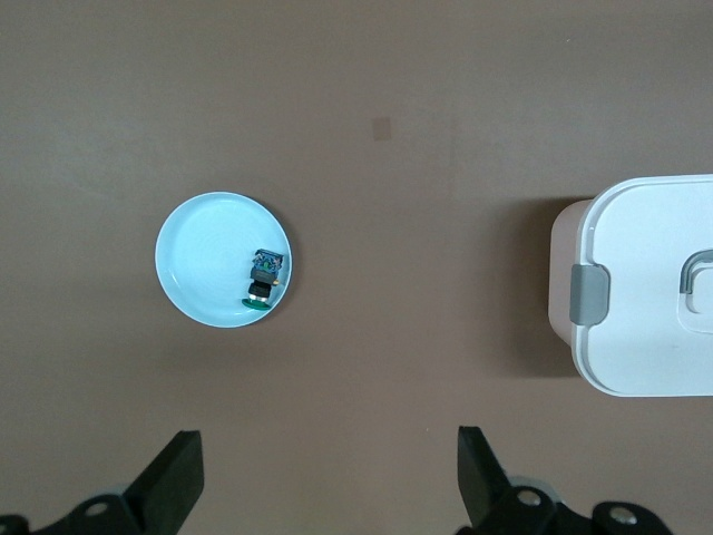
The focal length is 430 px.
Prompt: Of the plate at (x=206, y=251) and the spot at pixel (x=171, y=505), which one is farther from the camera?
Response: The plate at (x=206, y=251)

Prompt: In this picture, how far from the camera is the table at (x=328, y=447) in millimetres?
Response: 640 mm

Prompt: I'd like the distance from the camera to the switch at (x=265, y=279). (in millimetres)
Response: 572 mm

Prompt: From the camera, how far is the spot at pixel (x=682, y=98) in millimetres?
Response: 563 mm

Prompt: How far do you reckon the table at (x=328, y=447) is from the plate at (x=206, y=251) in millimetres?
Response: 335 mm

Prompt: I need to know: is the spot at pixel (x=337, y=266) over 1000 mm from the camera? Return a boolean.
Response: False

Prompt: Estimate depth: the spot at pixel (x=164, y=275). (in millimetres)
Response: 587 mm

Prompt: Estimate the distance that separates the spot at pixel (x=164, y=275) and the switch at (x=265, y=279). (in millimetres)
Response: 143 mm

